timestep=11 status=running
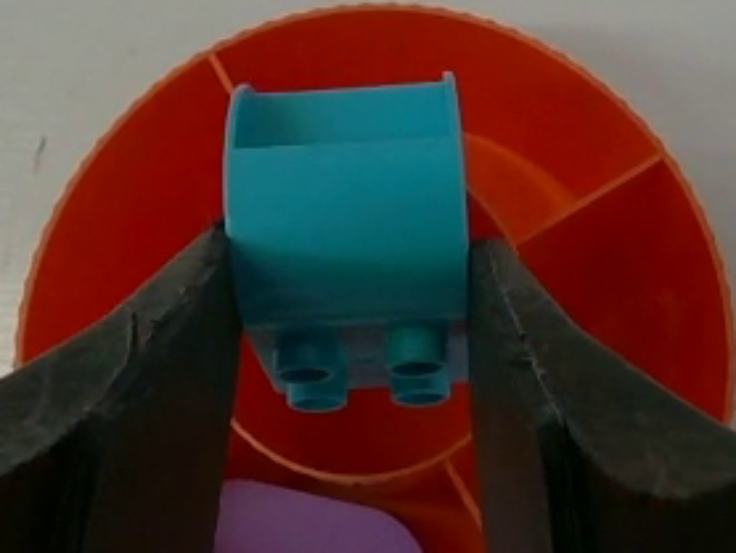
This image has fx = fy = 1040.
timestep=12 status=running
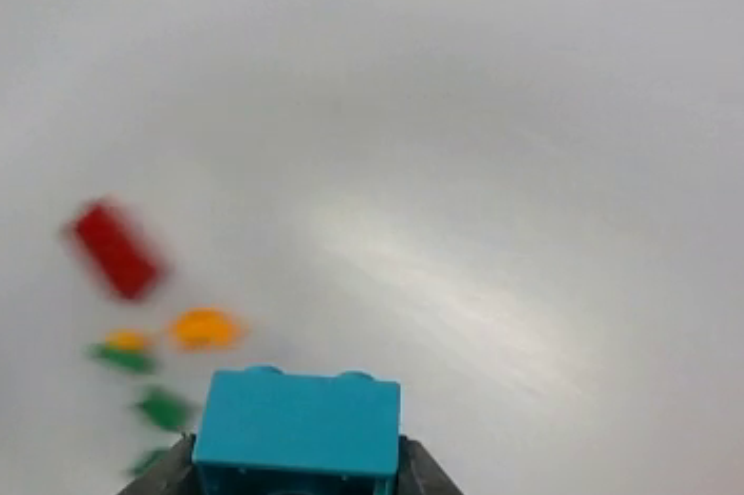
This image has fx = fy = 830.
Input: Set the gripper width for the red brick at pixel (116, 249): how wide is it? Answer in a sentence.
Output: The red brick at pixel (116, 249) measures 3.6 centimeters across.
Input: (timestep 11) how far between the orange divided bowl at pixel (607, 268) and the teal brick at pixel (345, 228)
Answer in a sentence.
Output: distance from the orange divided bowl at pixel (607, 268) to the teal brick at pixel (345, 228) is roughly 11.3 centimeters
